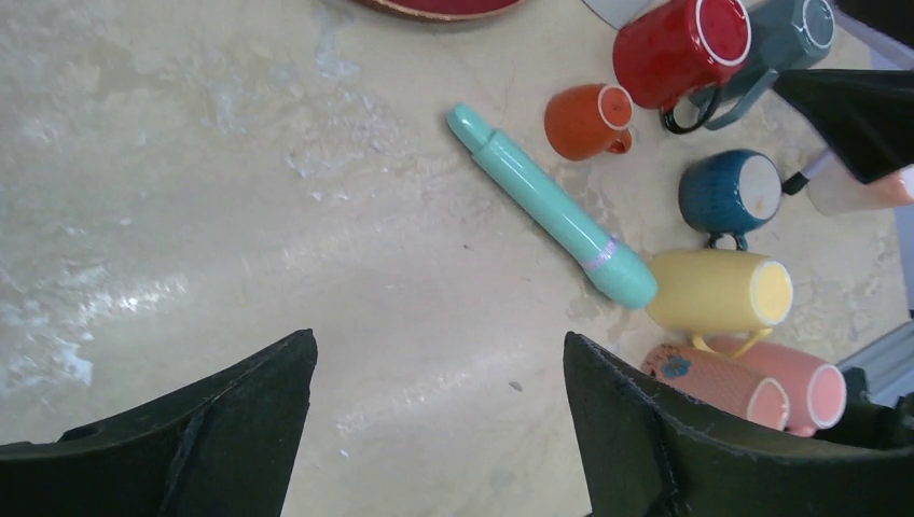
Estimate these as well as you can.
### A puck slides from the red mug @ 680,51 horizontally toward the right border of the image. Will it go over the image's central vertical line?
No.

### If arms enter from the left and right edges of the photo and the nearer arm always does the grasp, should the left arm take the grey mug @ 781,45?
No.

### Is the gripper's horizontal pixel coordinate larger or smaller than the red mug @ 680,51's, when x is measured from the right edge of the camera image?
Larger.

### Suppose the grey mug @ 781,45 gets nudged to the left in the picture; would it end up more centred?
Yes.

